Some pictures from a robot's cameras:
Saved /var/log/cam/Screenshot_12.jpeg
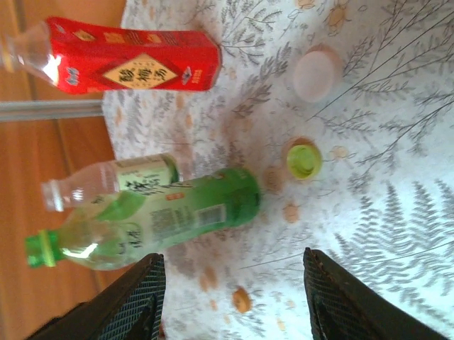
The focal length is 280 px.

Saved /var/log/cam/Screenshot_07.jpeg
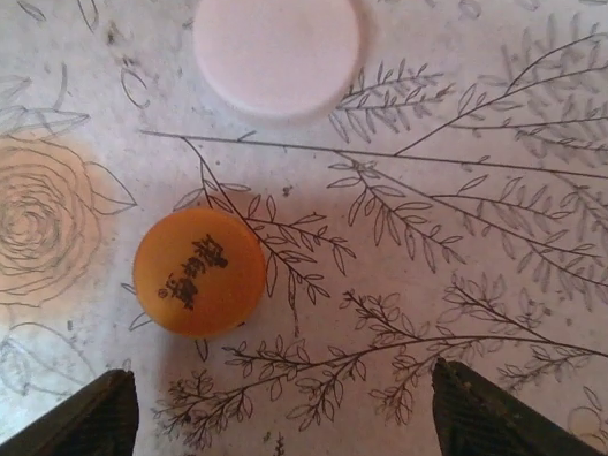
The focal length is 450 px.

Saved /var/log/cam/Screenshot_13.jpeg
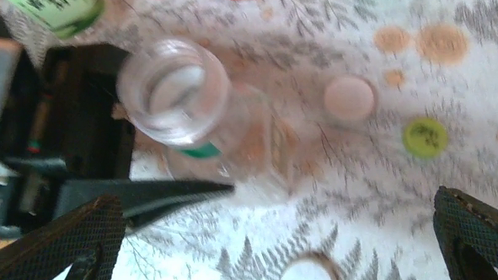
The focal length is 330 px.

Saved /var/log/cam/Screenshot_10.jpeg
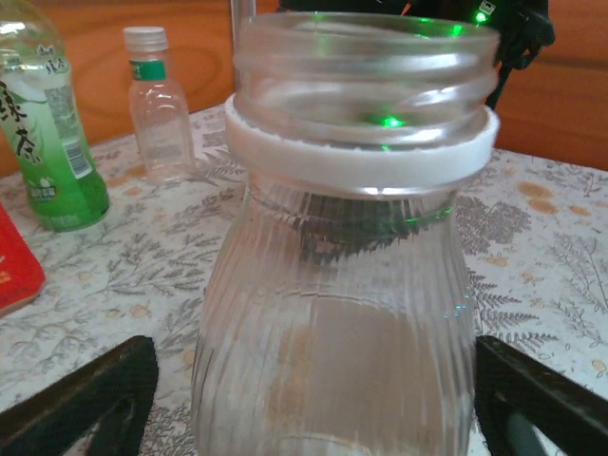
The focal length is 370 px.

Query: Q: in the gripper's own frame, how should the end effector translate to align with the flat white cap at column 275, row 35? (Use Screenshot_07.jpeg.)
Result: Shift 0.2 centimetres left and 6.7 centimetres up.
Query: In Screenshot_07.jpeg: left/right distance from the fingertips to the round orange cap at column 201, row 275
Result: Close to 1.8 centimetres left.
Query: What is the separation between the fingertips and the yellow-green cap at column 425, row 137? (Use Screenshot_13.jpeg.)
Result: Around 18.4 centimetres, I'd say.
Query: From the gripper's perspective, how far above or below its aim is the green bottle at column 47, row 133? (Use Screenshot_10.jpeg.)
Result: Offset is 0.7 centimetres up.
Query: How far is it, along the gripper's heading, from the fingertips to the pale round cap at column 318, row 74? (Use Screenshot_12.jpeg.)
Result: 15.4 centimetres or so.
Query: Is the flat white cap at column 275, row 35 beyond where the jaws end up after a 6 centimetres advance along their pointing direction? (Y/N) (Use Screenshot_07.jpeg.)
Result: N.
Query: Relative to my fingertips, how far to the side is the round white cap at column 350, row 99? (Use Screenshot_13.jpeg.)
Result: Just about 6.1 centimetres right.
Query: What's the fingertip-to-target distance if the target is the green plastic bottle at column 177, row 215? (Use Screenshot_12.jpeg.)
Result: roughly 16.7 centimetres
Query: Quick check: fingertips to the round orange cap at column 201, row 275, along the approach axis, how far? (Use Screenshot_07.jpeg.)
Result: About 1.3 centimetres along the axis.
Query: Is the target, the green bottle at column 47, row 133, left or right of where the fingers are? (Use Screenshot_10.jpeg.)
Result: For the green bottle at column 47, row 133, it's left.
